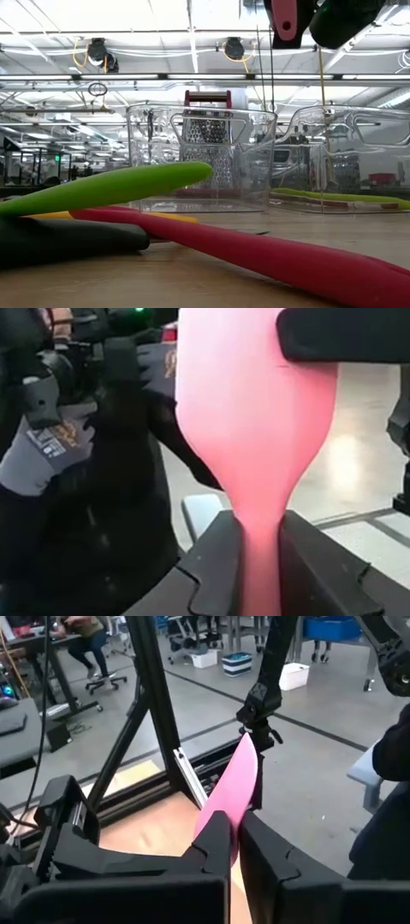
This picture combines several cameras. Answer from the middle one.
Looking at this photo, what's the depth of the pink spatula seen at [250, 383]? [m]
about 0.102 m
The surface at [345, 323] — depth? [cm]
about 9.6 cm
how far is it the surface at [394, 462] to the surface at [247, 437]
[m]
about 3.678 m
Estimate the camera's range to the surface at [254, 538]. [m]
about 0.097 m
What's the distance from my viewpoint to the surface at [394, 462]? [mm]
about 3468 mm
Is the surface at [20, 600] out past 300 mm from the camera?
yes
